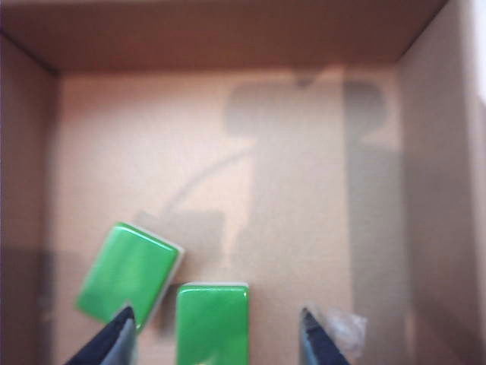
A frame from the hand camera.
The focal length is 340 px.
Input: How deep is the box seen at (304, 190) relative to the fingertips, in the gripper's pointing direction?
Output: 9.2 cm
Input: Find the left/right offset of the box seen at (304, 190) relative to the tips of the gripper.
Output: right: 3.7 cm
